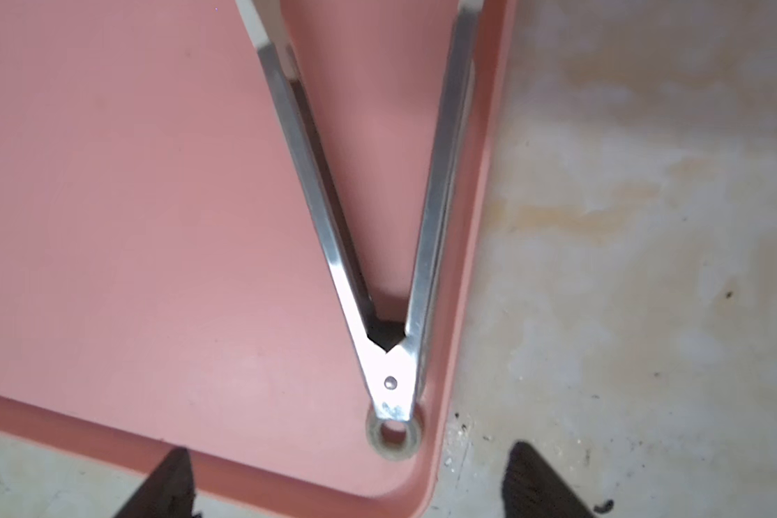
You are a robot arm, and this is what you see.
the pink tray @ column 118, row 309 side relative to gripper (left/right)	left
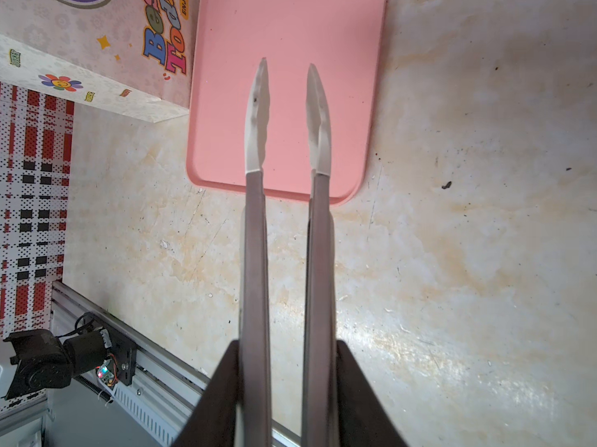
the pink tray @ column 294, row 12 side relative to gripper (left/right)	right
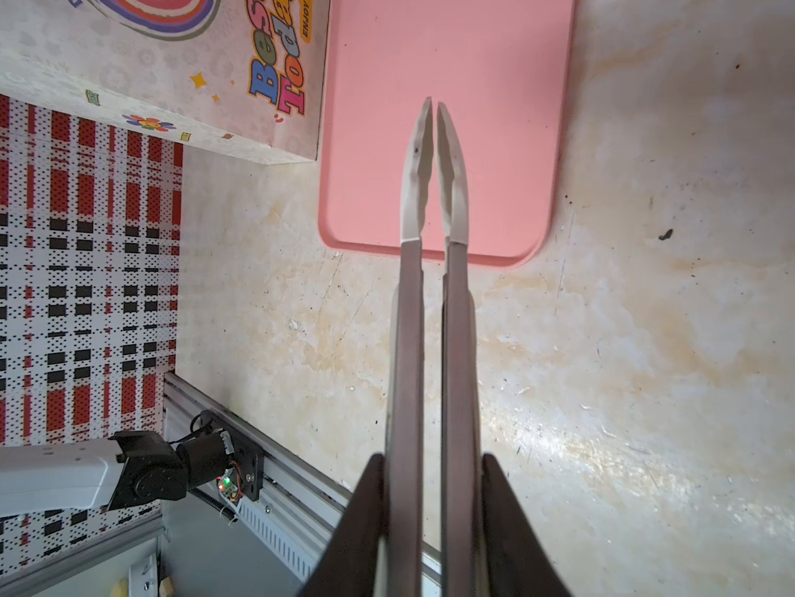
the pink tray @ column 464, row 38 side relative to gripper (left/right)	right
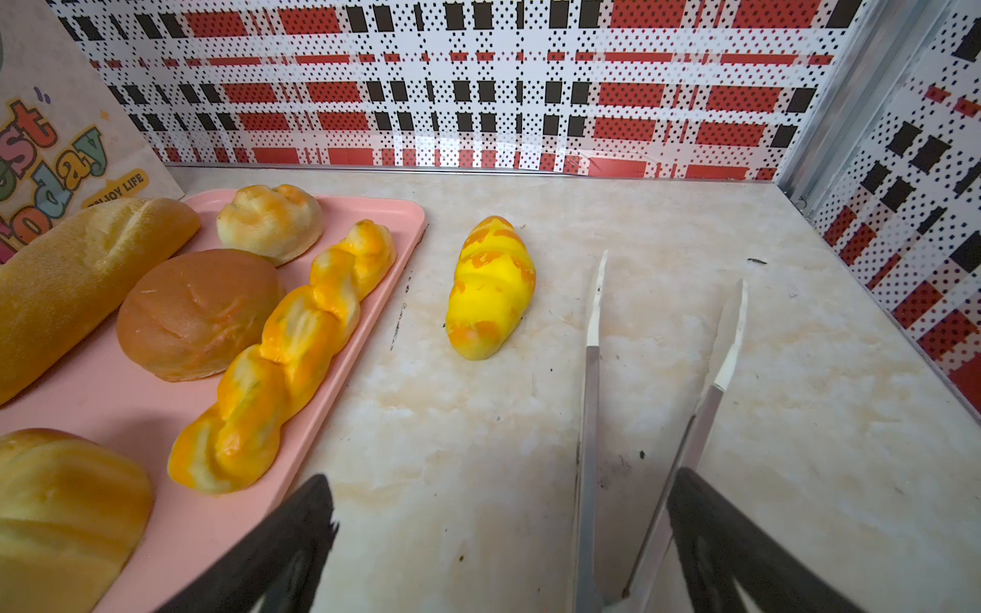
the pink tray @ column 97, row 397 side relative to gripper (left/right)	left
